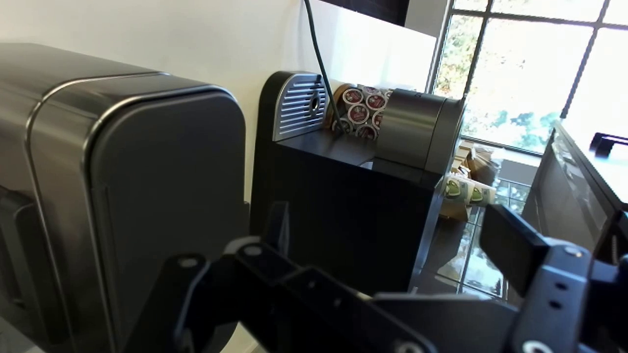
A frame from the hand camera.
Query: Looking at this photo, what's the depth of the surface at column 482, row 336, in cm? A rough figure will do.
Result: 8 cm
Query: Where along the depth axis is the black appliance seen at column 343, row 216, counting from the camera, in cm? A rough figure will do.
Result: 63 cm
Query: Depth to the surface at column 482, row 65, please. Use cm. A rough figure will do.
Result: 386 cm
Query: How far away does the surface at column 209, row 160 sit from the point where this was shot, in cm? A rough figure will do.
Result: 25 cm
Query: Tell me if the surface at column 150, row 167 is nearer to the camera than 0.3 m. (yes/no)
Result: yes
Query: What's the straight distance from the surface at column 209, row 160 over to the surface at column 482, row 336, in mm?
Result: 205 mm
